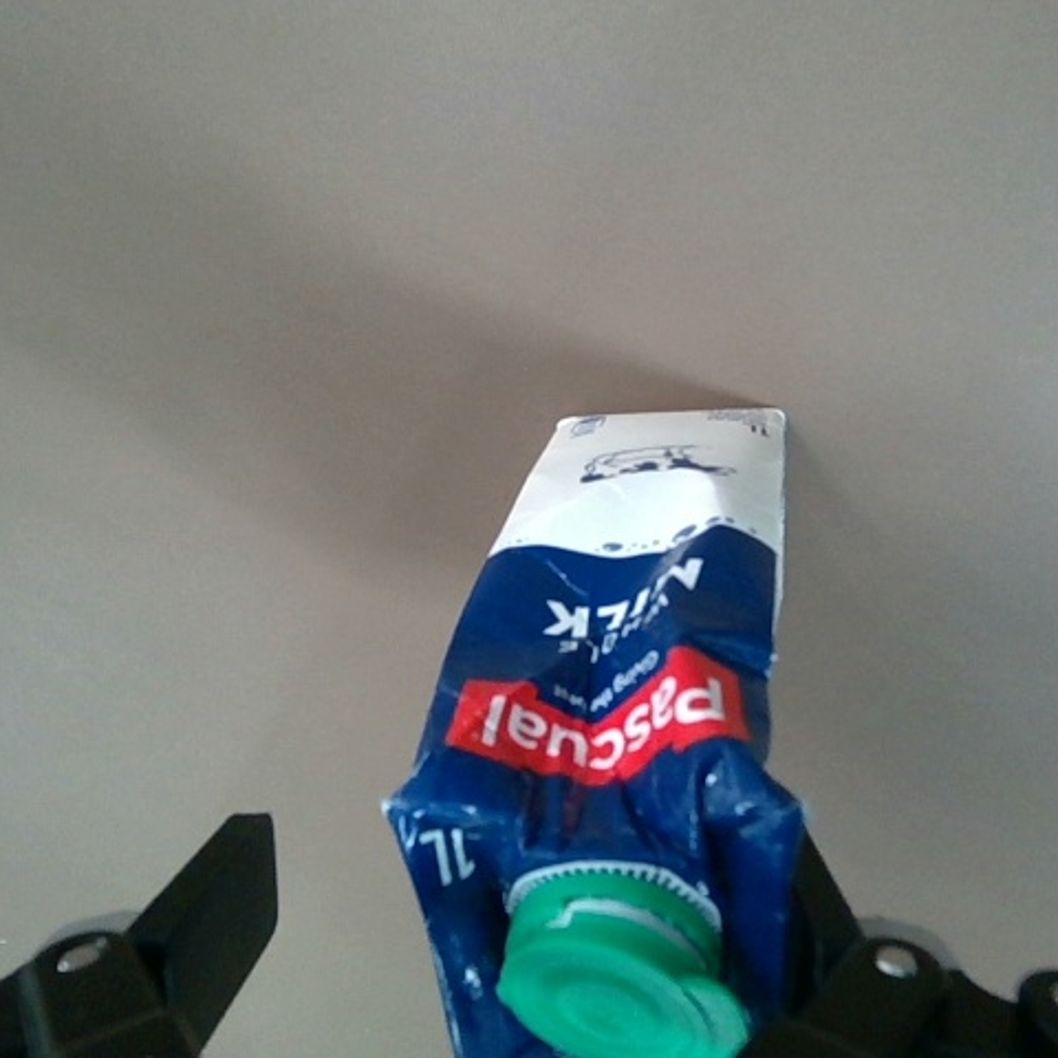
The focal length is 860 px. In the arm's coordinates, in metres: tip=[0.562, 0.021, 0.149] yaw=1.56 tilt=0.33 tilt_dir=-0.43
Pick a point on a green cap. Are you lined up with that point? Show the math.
Green cap: at (609, 975)
Where the gripper would land: (605, 532)
Error right in the image ~ 0.021 m
Error up in the image ~ 0.024 m (measured parallel to the ground, though from here the point appears below the landing spot)
Image right, in the arm's axes = (cos(yaw), sin(yaw)) = (cos(1.56), sin(1.56)) = (0.011, 1.000)
Image up, in the arm's axes = (-sin(yaw), cos(yaw)) = (-1.000, 0.011)
Move = error right * image right + error up * image up = 0.021 * (0.011, 1.000) + 0.024 * (-1.000, 0.011) = (-0.024, 0.021) m
New position = tip + move = (0.562, 0.021) + (-0.024, 0.021) = (0.538, 0.042) m
Distance to move = sqrt((-0.024)**2 + 0.021**2) = 0.032 m
Lined up (within 0.02 m)? 0.032 >= 0.02, so no
